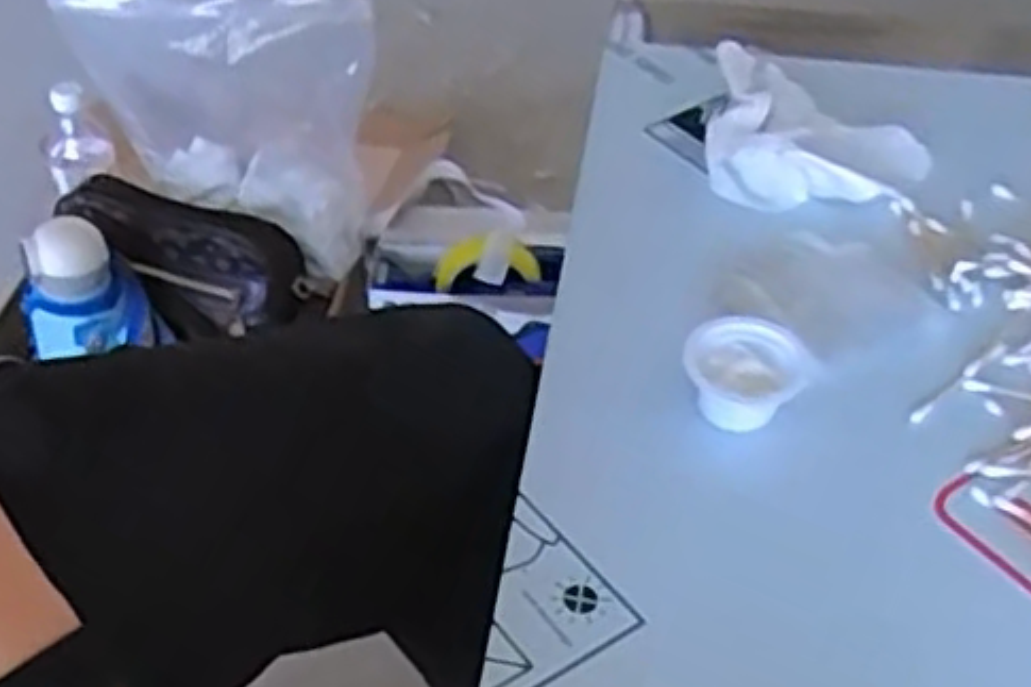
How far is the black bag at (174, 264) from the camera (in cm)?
115.8
